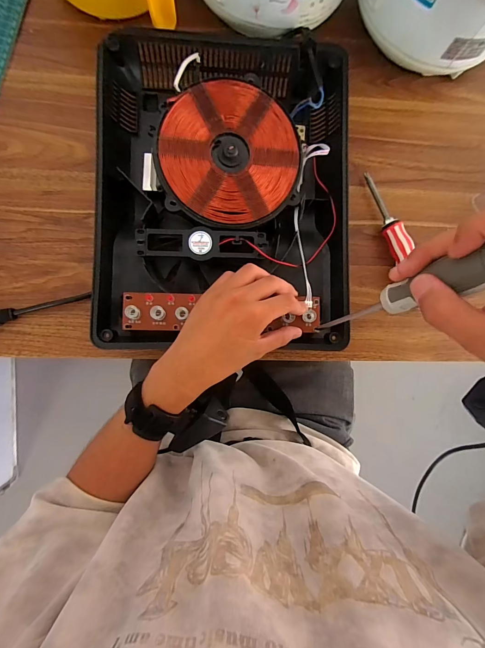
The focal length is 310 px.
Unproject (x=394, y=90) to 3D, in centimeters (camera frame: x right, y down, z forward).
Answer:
(20.2, -31.0, 42.7)

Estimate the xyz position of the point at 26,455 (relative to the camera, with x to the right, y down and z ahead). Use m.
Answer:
(-0.767, 0.470, 1.051)

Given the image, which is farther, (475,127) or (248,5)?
(475,127)

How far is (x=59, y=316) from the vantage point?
358mm

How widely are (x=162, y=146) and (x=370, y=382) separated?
21.99 inches

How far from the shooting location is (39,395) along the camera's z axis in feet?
3.648

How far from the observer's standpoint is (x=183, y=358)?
0.276 metres

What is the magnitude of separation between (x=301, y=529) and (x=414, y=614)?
90mm

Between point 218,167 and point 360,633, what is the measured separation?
1.302 ft

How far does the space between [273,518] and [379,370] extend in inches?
17.37

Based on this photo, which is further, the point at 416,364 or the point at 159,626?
the point at 416,364

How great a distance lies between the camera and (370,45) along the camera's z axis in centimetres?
41.8

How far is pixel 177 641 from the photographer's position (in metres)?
0.169

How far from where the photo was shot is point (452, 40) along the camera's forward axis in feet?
1.185

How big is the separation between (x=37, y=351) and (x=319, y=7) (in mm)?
509

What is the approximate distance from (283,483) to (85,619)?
0.661 feet

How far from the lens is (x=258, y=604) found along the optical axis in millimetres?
182

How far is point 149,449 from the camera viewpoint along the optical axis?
1.017ft

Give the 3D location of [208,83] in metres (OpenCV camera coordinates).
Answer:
(-0.037, -0.256, 0.339)

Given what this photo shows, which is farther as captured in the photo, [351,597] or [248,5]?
[248,5]

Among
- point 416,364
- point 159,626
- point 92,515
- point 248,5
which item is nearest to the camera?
point 159,626

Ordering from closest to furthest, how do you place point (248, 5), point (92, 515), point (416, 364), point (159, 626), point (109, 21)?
point (159, 626)
point (92, 515)
point (248, 5)
point (109, 21)
point (416, 364)

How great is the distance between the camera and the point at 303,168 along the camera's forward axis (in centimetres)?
37.4
